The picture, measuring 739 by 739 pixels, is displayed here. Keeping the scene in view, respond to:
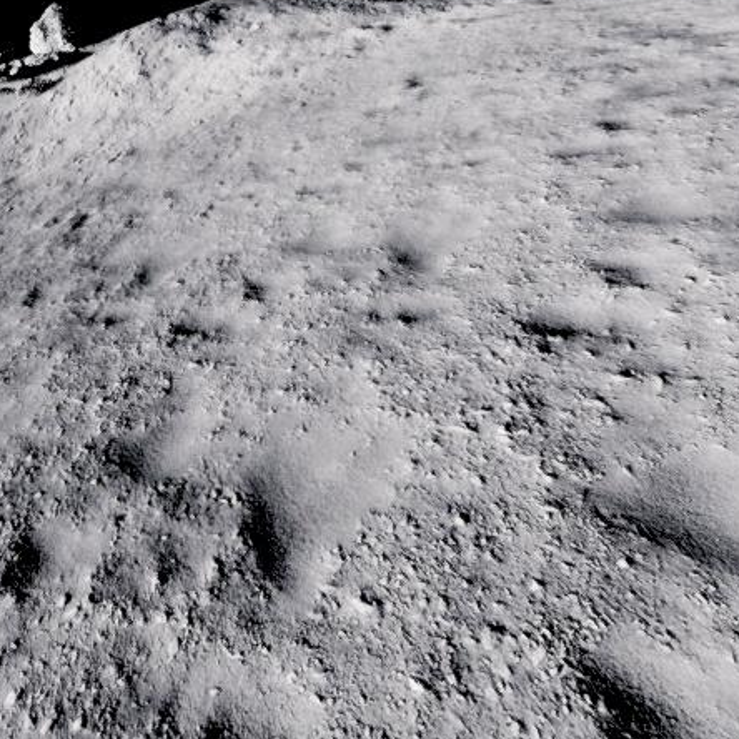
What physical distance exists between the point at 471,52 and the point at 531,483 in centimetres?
1402

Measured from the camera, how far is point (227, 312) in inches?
259

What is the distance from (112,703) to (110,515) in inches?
62.9

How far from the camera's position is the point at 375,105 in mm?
12989

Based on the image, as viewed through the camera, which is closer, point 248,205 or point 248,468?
point 248,468

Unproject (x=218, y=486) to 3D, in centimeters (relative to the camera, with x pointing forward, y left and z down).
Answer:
(415, 122, 96)

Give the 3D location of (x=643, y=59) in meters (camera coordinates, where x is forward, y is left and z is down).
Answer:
(10.61, -4.85, -5.47)

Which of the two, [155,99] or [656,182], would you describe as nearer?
[656,182]

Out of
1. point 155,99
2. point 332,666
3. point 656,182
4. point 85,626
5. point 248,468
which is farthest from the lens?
point 155,99

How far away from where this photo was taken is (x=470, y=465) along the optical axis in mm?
3867

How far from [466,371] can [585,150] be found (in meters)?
4.97

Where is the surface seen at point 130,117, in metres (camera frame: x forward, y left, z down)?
(19.69, 8.63, -8.92)

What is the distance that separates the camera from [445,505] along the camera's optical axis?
3614 mm

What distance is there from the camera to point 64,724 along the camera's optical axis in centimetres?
276

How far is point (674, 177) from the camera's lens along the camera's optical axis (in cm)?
680

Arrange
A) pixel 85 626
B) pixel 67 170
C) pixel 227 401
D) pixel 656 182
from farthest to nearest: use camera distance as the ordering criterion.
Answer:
pixel 67 170 > pixel 656 182 > pixel 227 401 > pixel 85 626

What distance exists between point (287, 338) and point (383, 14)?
67.0 feet

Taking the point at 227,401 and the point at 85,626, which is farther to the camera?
the point at 227,401

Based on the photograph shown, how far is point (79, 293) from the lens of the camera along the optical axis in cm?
811

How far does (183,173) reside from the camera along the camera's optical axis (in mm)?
12409

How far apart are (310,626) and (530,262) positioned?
450 cm

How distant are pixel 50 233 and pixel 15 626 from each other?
33.0 ft

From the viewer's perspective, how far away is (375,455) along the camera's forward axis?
4.12 metres
